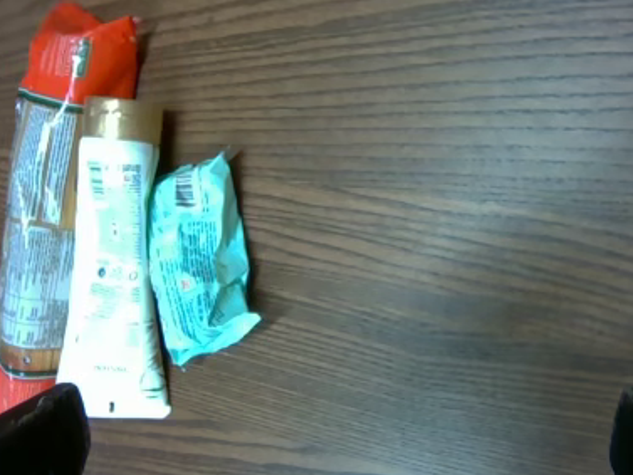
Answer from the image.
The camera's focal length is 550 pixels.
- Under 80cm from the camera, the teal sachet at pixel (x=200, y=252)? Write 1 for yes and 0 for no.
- 1
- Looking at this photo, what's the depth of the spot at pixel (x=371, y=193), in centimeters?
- I'd estimate 32.7cm.
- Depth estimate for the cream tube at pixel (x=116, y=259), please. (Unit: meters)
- That's 0.348m.
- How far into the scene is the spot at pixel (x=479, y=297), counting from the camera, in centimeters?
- Its depth is about 30.7cm.
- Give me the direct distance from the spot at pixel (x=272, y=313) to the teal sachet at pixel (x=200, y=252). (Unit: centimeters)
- Looks like 6.0cm.
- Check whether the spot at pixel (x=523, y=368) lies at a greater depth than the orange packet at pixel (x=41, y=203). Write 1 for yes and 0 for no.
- 0
